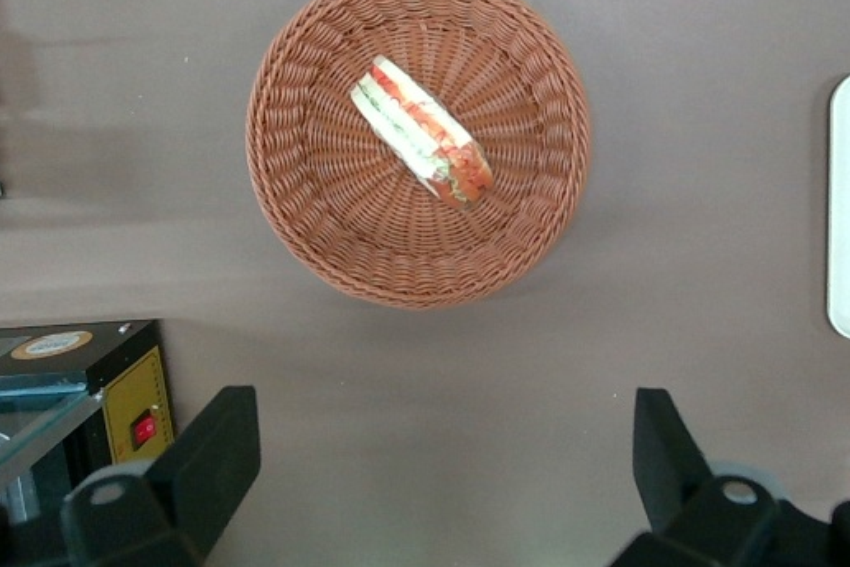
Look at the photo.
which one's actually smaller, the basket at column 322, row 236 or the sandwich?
The sandwich.
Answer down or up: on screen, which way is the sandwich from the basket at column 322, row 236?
Up.
